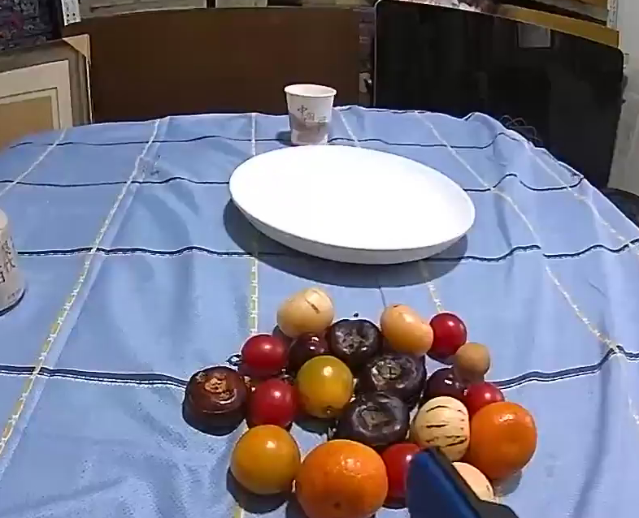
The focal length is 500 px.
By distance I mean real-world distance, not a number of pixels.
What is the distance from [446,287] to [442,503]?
0.369 meters

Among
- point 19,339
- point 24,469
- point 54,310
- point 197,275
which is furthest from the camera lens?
point 197,275

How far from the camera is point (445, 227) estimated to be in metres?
0.510

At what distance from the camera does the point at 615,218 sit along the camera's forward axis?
0.591 m

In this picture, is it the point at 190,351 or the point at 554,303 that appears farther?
the point at 554,303

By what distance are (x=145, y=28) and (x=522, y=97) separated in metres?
1.211

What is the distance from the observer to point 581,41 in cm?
146.4

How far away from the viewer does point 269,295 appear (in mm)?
409

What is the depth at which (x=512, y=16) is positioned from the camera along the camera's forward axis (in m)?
1.483

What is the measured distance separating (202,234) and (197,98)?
1088 mm

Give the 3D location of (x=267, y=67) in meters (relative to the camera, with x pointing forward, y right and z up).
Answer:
(1.441, -0.133, 0.582)

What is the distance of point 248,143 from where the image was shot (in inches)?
28.20

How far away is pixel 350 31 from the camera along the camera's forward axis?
1.440 meters

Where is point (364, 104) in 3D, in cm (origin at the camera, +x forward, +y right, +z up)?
(155.0, 15.9, 49.2)

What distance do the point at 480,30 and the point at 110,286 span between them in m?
1.436

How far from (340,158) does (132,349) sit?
37.3cm

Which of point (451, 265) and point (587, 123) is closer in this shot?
point (451, 265)

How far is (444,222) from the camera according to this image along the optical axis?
0.520 meters

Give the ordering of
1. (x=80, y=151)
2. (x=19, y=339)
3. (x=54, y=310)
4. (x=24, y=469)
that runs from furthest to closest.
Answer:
(x=80, y=151) → (x=54, y=310) → (x=19, y=339) → (x=24, y=469)

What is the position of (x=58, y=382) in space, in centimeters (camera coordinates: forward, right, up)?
(30.2, -17.7, -8.4)

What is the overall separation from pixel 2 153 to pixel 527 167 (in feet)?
2.688

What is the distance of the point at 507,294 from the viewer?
17.43 inches

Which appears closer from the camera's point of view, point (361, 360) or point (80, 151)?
point (361, 360)
